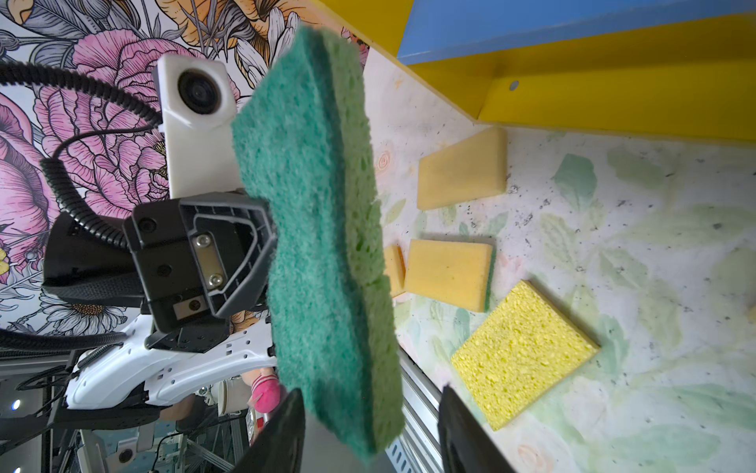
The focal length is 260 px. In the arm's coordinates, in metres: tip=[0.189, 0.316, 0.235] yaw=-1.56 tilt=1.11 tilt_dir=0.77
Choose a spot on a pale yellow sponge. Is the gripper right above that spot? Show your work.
Pale yellow sponge: at (526, 347)
Going straight down, the gripper lands at: (367, 402)
Gap right in the picture ≈ -0.038 m (measured parallel to the ground, though from here the point appears right of the landing spot)
Gap up in the picture ≈ 0.002 m
Picture right, in the arm's axes = (cos(yaw), sin(yaw)) = (cos(-1.56), sin(-1.56)) = (0.011, -1.000)
Picture up, in the arm's axes = (-sin(yaw), cos(yaw)) = (1.000, 0.011)
Move = gap right × picture right + gap up × picture up = -0.038 × (0.011, -1.000) + 0.002 × (1.000, 0.011) = (0.002, 0.038) m
New position = tip + move = (0.189, 0.316) + (0.002, 0.038) = (0.191, 0.354) m
Length of the move = √(0.002² + 0.038²) = 0.038 m
Lined up (within 0.02 m)? 0.038 ≥ 0.02, so no
